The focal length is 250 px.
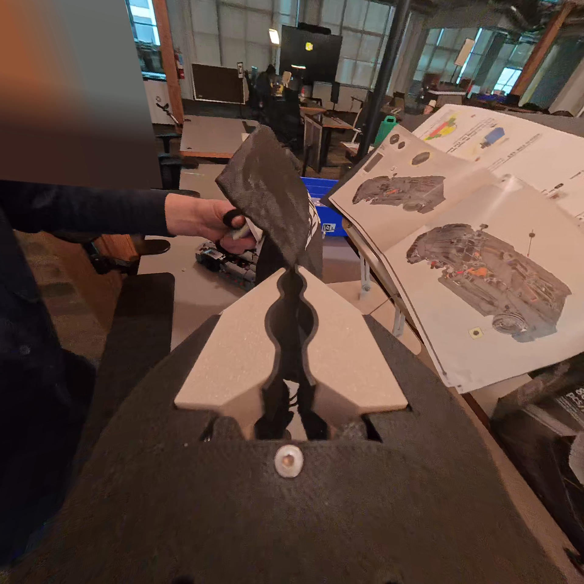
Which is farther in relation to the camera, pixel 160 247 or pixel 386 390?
pixel 160 247

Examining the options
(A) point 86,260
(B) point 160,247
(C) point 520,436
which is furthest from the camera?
(A) point 86,260

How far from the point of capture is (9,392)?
275 millimetres

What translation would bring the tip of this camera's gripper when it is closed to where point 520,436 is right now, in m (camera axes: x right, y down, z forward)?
(0.343, 0.231, 0.215)

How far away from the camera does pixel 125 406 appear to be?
0.207ft

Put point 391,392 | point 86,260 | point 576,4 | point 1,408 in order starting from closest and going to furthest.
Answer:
point 391,392, point 1,408, point 86,260, point 576,4

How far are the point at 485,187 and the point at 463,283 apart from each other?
0.495 feet

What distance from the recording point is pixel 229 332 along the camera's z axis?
86mm

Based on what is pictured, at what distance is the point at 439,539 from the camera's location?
0.04 m

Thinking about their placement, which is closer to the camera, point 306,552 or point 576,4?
point 306,552

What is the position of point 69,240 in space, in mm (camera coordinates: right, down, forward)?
(-447, -103, 492)

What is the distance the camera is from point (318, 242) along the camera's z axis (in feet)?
0.50

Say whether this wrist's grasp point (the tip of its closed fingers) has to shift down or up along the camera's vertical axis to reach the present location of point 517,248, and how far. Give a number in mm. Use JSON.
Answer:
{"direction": "up", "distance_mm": 36}

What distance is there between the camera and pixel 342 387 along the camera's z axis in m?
0.07

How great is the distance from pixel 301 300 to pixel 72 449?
20.73 inches

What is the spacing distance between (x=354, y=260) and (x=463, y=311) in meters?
0.43

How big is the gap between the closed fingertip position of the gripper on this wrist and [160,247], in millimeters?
609

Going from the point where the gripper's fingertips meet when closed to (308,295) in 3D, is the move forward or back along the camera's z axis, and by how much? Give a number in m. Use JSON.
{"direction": "back", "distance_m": 0.047}

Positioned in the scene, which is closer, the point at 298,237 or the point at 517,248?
the point at 298,237

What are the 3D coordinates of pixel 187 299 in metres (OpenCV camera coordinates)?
(-0.227, 0.016, 0.531)

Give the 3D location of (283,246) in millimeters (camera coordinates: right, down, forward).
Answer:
(-5, -25, 132)

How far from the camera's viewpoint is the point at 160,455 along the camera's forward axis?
0.05 metres

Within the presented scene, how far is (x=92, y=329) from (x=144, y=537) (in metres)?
1.98

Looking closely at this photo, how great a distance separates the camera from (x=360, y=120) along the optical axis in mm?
2964

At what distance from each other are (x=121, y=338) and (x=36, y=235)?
2.68 meters

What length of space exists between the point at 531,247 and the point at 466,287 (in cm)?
8.0

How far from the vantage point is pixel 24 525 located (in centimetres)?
38.5
